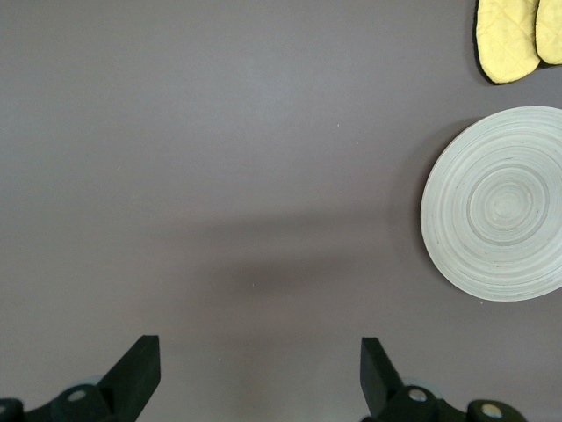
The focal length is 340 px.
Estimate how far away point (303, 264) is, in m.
0.556
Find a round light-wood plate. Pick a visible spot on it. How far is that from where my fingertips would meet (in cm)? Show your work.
Where the fingertips would meet: at (262, 343), depth ≈ 16.4 cm
Round light-wood plate: at (496, 205), depth ≈ 52.7 cm
Ahead = object depth - fingertip depth = 52.7 - 16.4 = 36.3 cm
Right of the fingertips ≈ 34.2 cm
Down from the fingertips ≈ -7.7 cm
Straight-line distance = √(ahead² + right² + down²) = √(36.3² + 34.2² + (-7.7)²) = 50.5 cm
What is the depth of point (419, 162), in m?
0.528
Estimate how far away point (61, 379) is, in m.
0.595
